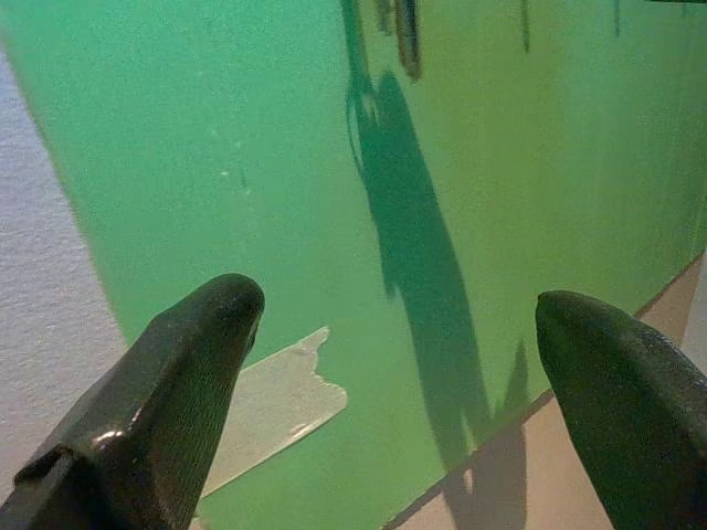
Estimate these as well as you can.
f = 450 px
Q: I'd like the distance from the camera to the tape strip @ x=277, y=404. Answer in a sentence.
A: From where the picture was taken, the tape strip @ x=277, y=404 is about 0.177 m away.
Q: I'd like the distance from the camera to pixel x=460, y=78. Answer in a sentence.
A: From where the picture was taken, pixel x=460, y=78 is about 0.189 m away.
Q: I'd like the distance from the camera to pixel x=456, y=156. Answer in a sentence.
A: From where the picture was taken, pixel x=456, y=156 is about 0.200 m away.
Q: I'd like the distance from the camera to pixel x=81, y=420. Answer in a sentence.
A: From where the picture was taken, pixel x=81, y=420 is about 0.055 m away.
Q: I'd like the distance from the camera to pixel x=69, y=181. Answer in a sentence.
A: From where the picture was taken, pixel x=69, y=181 is about 0.120 m away.
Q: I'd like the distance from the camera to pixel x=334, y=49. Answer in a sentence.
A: From where the picture was taken, pixel x=334, y=49 is about 0.152 m away.
